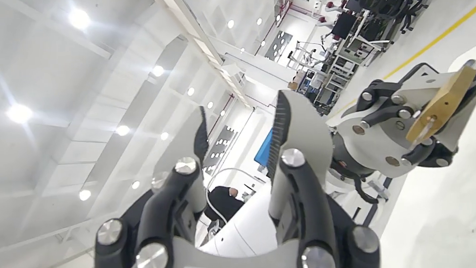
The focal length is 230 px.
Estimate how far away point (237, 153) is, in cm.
620.9
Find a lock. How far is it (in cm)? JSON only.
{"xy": [444, 100], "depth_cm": 12.6}
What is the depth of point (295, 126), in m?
0.095
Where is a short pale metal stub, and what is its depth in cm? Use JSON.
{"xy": [429, 123], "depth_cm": 13.6}
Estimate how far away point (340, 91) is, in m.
5.722
